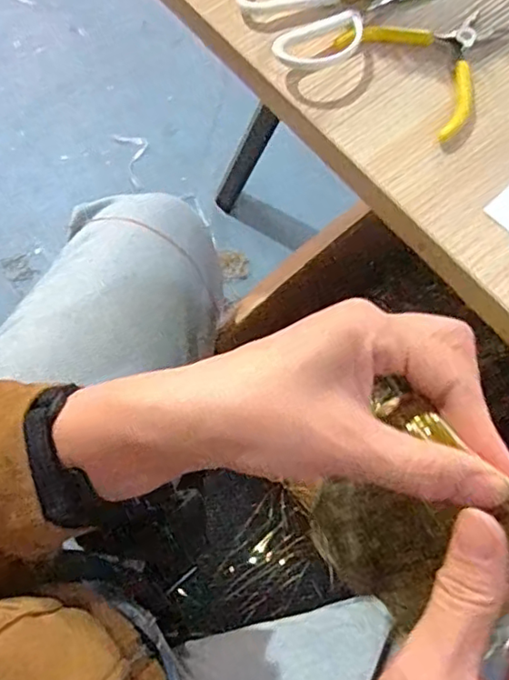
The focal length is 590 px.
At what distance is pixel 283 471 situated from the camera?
232 mm

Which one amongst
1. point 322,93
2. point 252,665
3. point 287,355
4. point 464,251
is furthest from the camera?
point 252,665

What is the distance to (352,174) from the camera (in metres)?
0.373

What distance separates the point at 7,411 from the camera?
279mm

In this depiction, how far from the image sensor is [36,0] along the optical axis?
4.512 feet

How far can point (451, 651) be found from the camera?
0.202m

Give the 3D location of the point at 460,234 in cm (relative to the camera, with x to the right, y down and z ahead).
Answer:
(12.2, -6.3, 35.4)

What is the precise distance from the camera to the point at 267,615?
52.7cm

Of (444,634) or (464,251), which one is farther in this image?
(464,251)

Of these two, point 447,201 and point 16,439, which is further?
point 447,201

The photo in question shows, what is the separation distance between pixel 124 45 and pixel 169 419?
133.0 centimetres

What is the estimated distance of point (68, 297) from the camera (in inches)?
20.87

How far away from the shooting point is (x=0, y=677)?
203 millimetres

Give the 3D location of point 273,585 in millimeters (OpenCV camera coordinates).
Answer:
(16, 218, 538)

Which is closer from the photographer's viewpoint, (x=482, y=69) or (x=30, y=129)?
(x=482, y=69)

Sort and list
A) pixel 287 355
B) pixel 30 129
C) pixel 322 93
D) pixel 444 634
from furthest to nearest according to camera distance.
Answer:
pixel 30 129 > pixel 322 93 > pixel 287 355 > pixel 444 634

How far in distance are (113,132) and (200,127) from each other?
190 millimetres

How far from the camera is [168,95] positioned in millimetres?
1297

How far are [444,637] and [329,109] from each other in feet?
1.004

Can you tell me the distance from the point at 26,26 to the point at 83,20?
0.438 feet

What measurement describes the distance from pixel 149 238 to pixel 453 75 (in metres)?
0.305

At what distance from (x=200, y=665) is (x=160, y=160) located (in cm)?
101.4

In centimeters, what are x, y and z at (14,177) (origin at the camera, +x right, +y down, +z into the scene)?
(-50.6, -34.2, 122.2)
